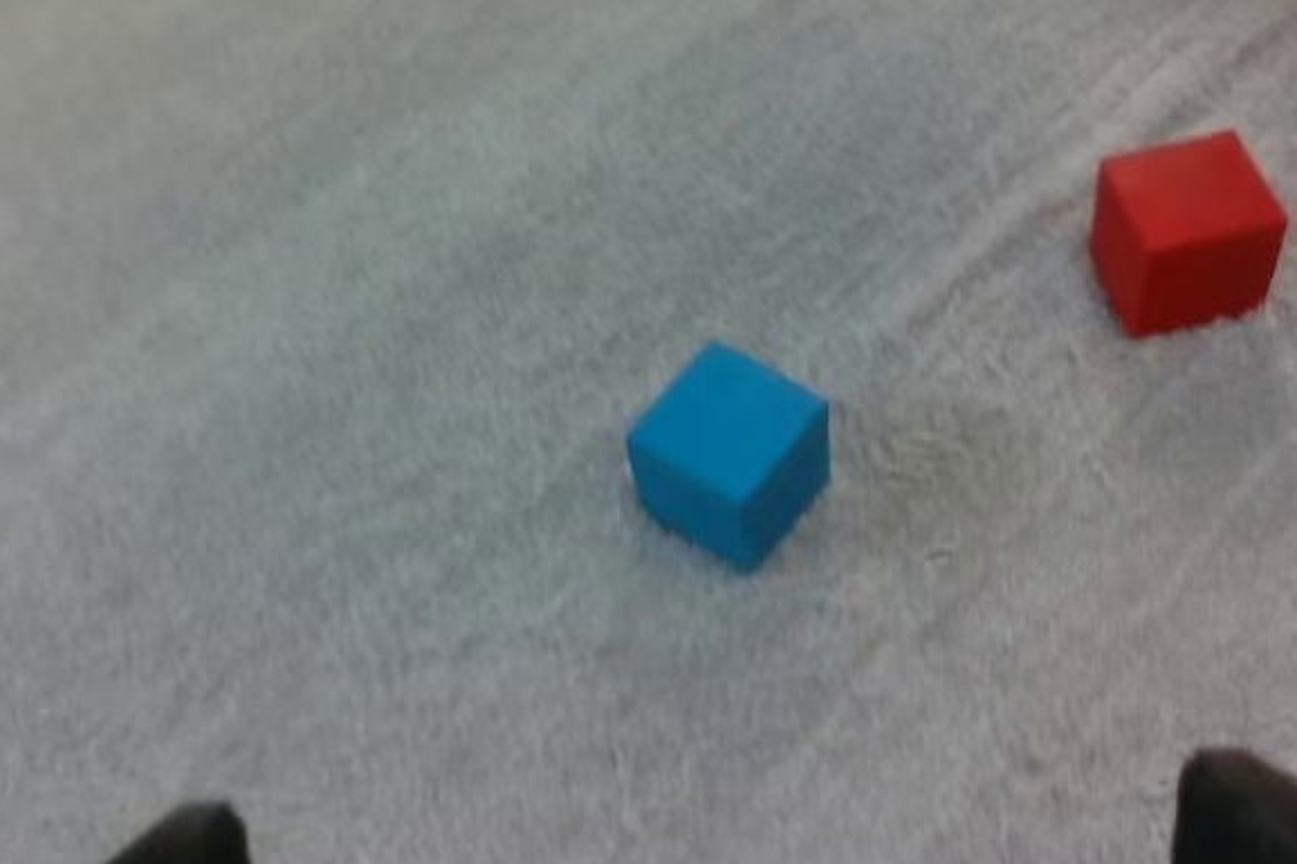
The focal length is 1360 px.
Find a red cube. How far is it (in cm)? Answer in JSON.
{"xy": [1185, 230], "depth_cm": 38.1}
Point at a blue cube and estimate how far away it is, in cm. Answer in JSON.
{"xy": [730, 449], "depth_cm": 36.4}
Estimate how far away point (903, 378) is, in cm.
41.6
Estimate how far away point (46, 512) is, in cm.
43.9
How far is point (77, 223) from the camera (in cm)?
50.7
